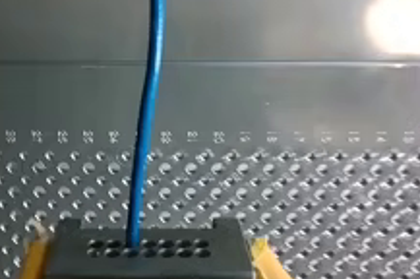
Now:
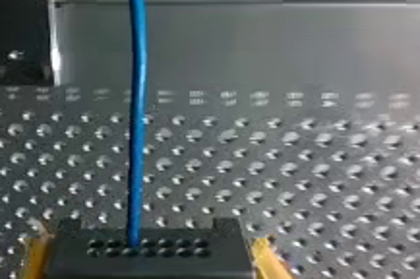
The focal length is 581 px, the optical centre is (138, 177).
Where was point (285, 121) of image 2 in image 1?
[83, 154]
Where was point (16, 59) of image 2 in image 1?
out of view
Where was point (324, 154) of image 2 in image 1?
[116, 180]
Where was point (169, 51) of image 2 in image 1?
out of view
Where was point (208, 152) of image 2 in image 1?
[25, 181]
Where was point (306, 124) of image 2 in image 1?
[101, 157]
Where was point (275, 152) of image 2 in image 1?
[79, 179]
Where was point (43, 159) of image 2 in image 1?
out of view
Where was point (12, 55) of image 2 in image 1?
out of view
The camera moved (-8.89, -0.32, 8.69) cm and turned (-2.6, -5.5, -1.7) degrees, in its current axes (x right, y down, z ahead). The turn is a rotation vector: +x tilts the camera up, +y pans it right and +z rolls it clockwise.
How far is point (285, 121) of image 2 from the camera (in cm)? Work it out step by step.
In image 1: (83, 154)
Lens distortion: small
Without the rotation = (83, 154) rotated by (2.6, 5.5, 1.7) degrees = (140, 127)
Disparity in x = 140 − 285 = -145 px
Pixels from centre = 140 − 138 = 2 px
Depth = (focal length × move right − pixels from centre × move ahead) / disparity = (581 × (-8.89) − 2 × 8.69) / (-145) = (-5165.09 − 17.38) / (-145) = -5182.47 / (-145) = 35.7 cm
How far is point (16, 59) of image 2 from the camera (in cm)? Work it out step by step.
In image 1: out of view, so can't triangulate
Depth by eye ≈ 36.9 cm
